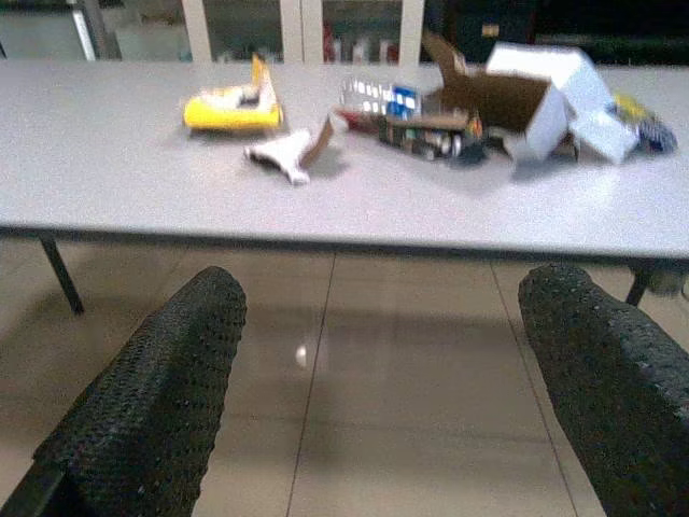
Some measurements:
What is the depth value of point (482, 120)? approximately 43.7 cm
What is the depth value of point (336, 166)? approximately 43.7 cm
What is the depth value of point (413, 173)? approximately 42.3 cm
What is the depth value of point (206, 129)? approximately 52.6 cm
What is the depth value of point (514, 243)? approximately 32.8 cm
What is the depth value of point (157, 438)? approximately 6.1 cm
